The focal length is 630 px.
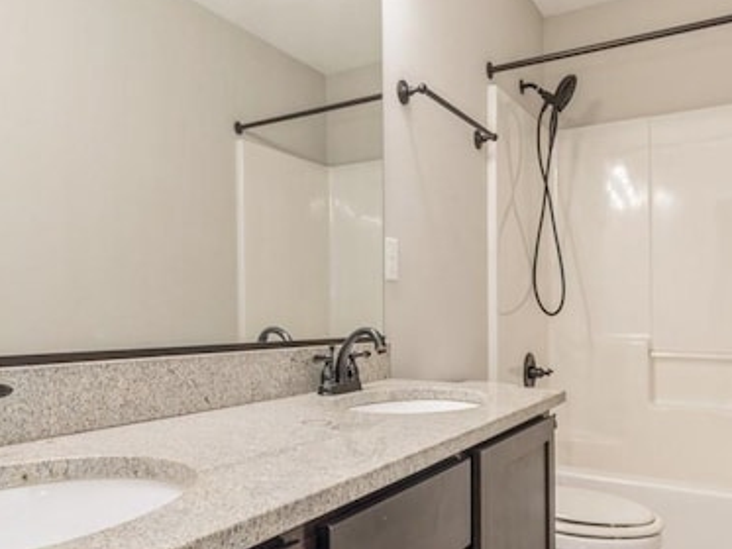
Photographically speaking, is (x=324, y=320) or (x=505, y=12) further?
(x=505, y=12)

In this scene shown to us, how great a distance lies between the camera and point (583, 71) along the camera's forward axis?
9.81 feet

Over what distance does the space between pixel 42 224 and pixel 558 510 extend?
62.2 inches

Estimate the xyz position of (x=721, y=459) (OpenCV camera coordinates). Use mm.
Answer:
(1505, 785, 2553)

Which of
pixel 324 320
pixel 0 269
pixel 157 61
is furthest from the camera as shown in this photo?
pixel 324 320

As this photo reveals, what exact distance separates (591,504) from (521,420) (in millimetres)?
824

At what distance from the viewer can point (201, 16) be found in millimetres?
1296

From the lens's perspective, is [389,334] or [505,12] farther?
[505,12]

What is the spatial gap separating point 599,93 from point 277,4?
77.7 inches

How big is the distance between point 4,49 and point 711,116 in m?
2.64

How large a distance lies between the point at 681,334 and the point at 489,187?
3.65 ft

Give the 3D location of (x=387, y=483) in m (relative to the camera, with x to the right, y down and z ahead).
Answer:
(0.03, 0.27, 0.80)

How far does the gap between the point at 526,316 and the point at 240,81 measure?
1.76 m

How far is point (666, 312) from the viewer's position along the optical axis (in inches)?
107

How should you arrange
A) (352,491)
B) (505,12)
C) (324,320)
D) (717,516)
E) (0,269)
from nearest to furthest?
(352,491) < (0,269) < (324,320) < (717,516) < (505,12)

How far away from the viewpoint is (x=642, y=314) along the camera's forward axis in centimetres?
277

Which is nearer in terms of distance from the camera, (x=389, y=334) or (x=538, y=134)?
(x=389, y=334)

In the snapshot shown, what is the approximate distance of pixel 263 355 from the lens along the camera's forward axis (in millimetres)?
1407

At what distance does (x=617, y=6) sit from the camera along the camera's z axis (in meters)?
2.93

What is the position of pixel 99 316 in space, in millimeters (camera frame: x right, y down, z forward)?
(-443, 72, 1079)

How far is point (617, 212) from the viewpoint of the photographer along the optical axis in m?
2.85

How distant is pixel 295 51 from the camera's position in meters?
1.53

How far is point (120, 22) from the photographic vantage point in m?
1.14
